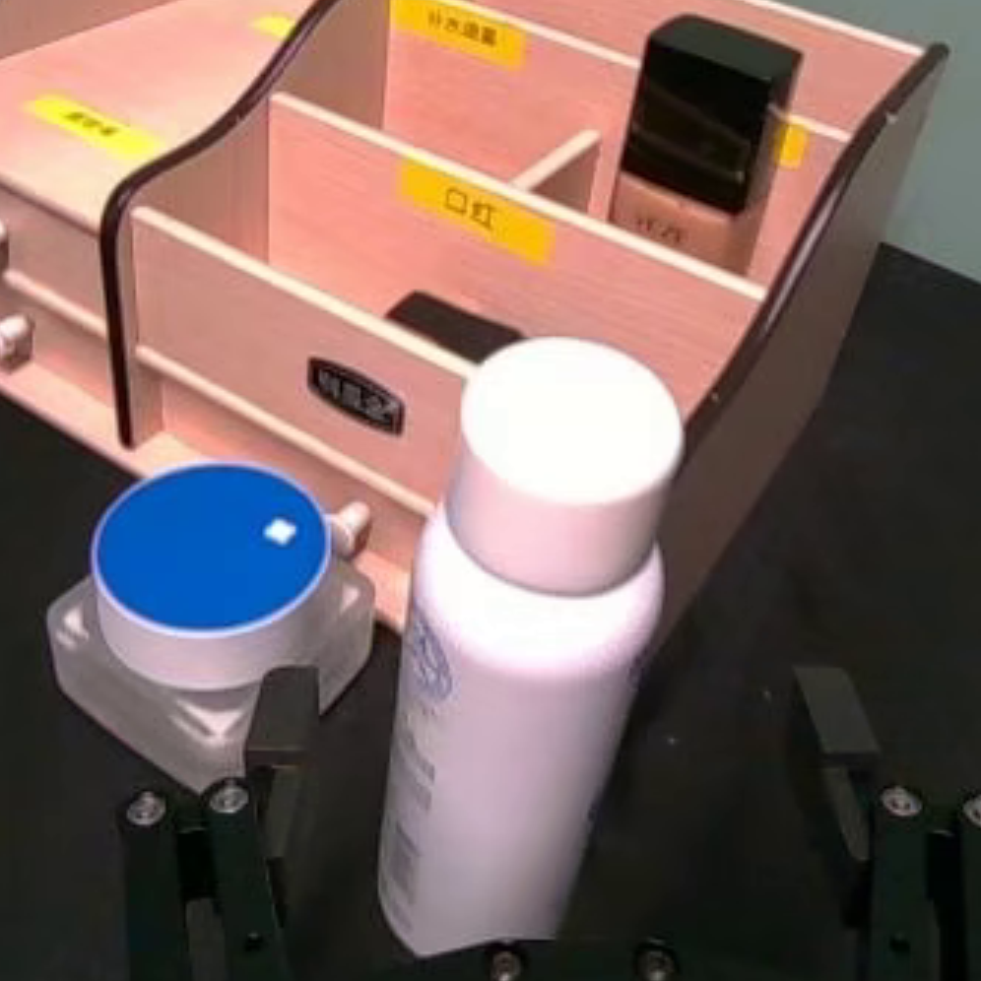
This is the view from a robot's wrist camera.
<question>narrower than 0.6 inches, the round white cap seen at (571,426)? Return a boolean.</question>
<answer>false</answer>
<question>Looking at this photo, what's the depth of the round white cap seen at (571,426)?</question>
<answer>It's roughly 0.173 metres from the lens.</answer>
